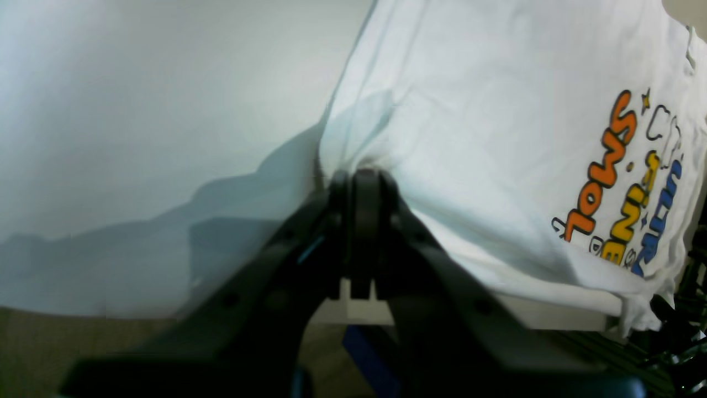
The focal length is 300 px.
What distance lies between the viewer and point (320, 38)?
0.446ft

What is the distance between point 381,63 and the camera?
0.499 feet

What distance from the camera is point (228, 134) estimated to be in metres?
0.126

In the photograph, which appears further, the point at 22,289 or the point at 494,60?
the point at 494,60

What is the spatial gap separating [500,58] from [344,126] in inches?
4.78

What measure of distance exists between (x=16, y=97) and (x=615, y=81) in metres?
0.391

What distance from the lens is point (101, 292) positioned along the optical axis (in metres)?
0.116

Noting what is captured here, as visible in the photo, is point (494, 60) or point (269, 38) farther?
point (494, 60)

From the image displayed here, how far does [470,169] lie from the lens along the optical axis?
0.608ft

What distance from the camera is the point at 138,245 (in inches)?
4.71

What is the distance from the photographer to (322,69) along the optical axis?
13.9 centimetres

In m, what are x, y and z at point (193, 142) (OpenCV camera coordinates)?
(-0.067, -0.024, 0.120)

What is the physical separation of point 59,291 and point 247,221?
71mm

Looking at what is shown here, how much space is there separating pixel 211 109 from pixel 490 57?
0.167m

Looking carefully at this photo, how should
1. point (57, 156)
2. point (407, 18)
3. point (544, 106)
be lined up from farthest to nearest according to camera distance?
point (544, 106)
point (407, 18)
point (57, 156)

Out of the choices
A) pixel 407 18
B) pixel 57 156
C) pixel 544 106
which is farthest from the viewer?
pixel 544 106

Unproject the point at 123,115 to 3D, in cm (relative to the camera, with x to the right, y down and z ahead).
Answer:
(-8.5, -3.1, 10.7)

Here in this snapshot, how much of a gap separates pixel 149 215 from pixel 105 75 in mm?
52

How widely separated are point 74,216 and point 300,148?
0.089m

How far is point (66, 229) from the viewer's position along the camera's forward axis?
106mm

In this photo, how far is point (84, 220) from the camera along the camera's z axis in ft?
0.357

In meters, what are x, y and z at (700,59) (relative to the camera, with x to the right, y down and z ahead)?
(0.409, -0.171, 0.348)

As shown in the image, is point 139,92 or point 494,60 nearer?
point 139,92
